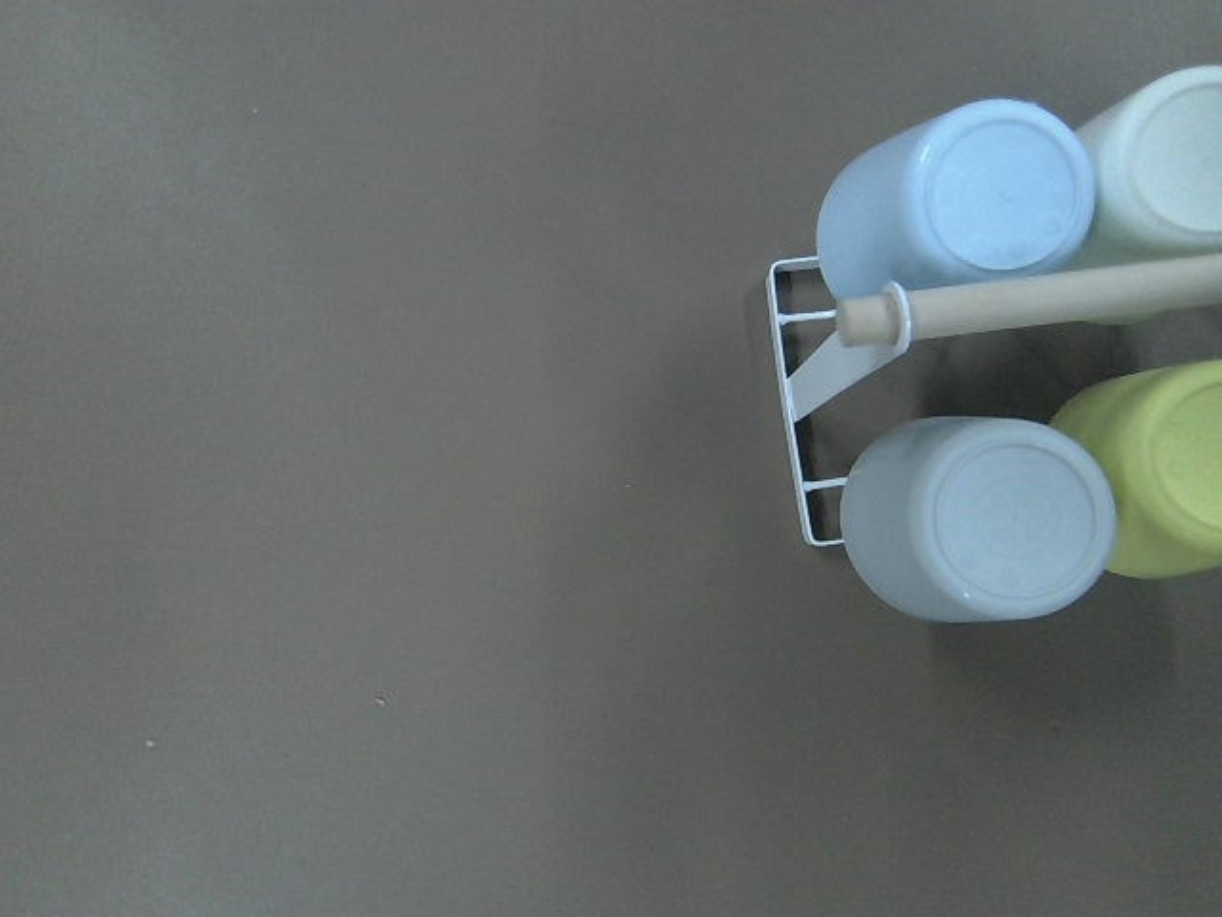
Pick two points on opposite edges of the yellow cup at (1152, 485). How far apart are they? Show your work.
True span ≈ 6.8 cm
Opposite edges: (1134, 375), (1167, 575)
Apparent span = √((1167 - 1134)² + (575 - 375)²) = 203 px
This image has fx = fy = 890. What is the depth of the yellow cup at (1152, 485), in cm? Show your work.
Distance = focal length · true span / apparent span = 890 · 6.8 / 203 = 29.8 cm
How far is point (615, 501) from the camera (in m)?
0.406
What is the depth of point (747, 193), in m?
0.416
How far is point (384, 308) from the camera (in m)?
0.417
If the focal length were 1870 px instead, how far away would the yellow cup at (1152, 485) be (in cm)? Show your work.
Distance = focal length · true span / apparent span = 1870 · 6.8 / 203 = 62.6 cm
